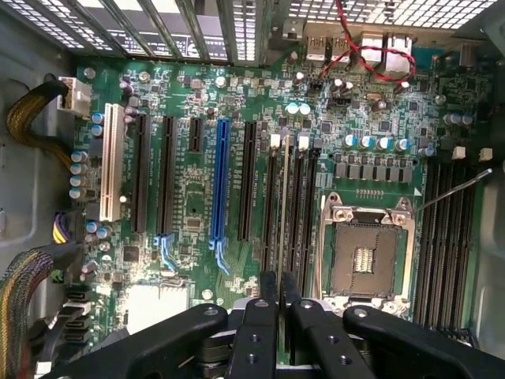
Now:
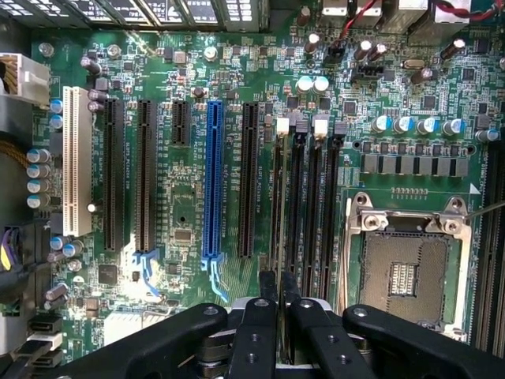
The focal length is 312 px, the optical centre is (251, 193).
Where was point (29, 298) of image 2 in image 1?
[70, 271]
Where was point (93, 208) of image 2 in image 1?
[124, 199]
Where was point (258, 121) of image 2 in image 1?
[256, 136]
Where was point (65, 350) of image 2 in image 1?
[92, 317]
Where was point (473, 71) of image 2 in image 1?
[416, 104]
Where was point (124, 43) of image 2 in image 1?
[152, 70]
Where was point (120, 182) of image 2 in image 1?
[145, 179]
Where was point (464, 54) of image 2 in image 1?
[410, 91]
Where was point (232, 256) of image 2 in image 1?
[232, 240]
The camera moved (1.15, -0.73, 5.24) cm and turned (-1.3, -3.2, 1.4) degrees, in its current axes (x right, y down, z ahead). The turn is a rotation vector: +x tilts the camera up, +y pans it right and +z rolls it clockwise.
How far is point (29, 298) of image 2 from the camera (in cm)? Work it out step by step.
Match in image 1: (70, 271)
Lens distortion: small
Without the rotation = (70, 271) rotated by (1.3, 3.2, -1.4) degrees = (95, 265)
Disparity in x = 95 − 29 = 66 px
Pixels from centre = 95 − 251 = -156 px
Depth = (focal length × move right − pixels from centre × move ahead) ÷ disparity = (312 × 1.15 − (-156) × 5.24) ÷ 66 = (358.8 − (-817.44)) ÷ 66 = 1176.24 ÷ 66 = 17.8 cm
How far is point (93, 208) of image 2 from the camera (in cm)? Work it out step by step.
Match in image 1: (124, 199)
Lens distortion: small
Without the rotation = (124, 199) rotated by (1.3, 3.2, -1.4) degrees = (144, 195)
Disparity in x = 144 − 93 = 51 px
Pixels from centre = 144 − 251 = -107 px
Depth = (focal length × move right − pixels from centre × move ahead) ÷ disparity = (312 × 1.15 − (-107) × 5.24) ÷ 51 = (358.8 − (-560.68)) ÷ 51 = 919.48 ÷ 51 = 18.0 cm
